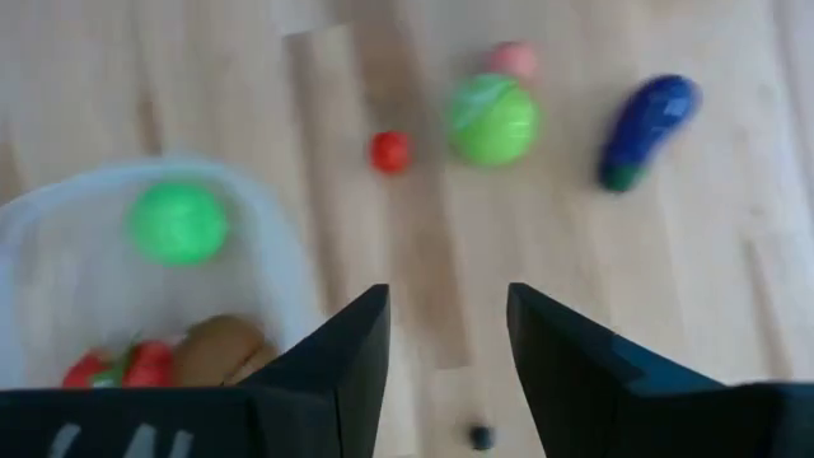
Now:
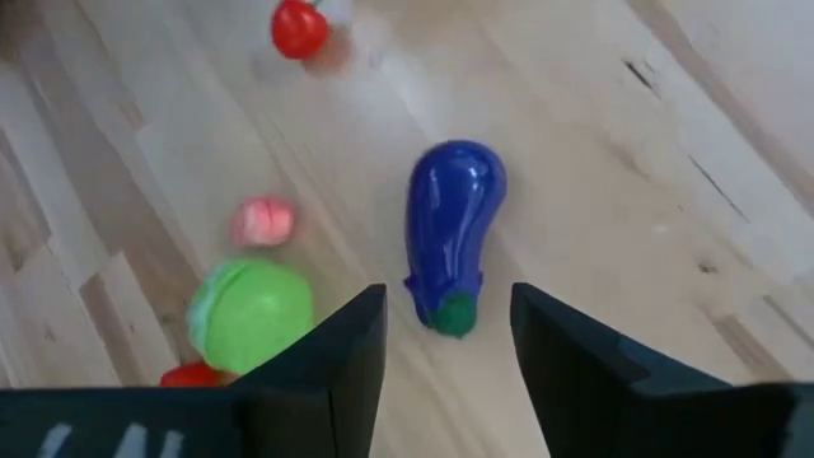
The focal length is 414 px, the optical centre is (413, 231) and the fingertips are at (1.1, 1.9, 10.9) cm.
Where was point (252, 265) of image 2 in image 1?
[519, 87]
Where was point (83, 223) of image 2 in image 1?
out of view
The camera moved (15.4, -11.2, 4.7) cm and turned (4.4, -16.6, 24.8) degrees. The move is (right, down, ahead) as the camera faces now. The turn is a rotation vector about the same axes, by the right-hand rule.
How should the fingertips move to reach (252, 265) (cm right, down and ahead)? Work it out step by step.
Same point in image 1: (519, 87)
Lens distortion: small
With the camera's turn undone = (519, 87) rotated by (-4.4, 16.6, -24.8) degrees = (579, 49)
Parallax in x = 579 − 252 = 327 px
Pixels from centre = 579 − 413 = 166 px
Depth = (focal length × move right − pixels from centre × move ahead) ÷ parallax = (414 × 15.4 − 166 × 4.7) ÷ 327 = (6375.6 − 780.2) ÷ 327 = 5595.4 ÷ 327 = 17.1 cm
Right of the camera = (x − centre x) × depth ÷ focal length = (252 − 413) × 17.1 ÷ 414 = -6.7 cm
Down from the camera = (y − centre y) × depth ÷ focal length = (265 − 231) × 17.1 ÷ 414 = 1.4 cm
Offset = (right, down, depth) − fingertips = (-6.7, 1.4, 17.1) − (1.1, 1.9, 10.9) = (-7.8, -0.5, 6.2) cm
Between the fingers? no
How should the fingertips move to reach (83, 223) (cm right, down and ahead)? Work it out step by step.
Same point in image 1: out of view, so can't triangulate
Estimated depth ≈ 24.4 cm
Right of the camera ≈ -19.7 cm
Down from the camera ≈ -0.5 cm
Offset = (right, down, depth) − fingertips = (-19.7, -0.5, 24.4) − (1.1, 1.9, 10.9) = (-20.8, -2.4, 13.5) cm
Between the fingers? no
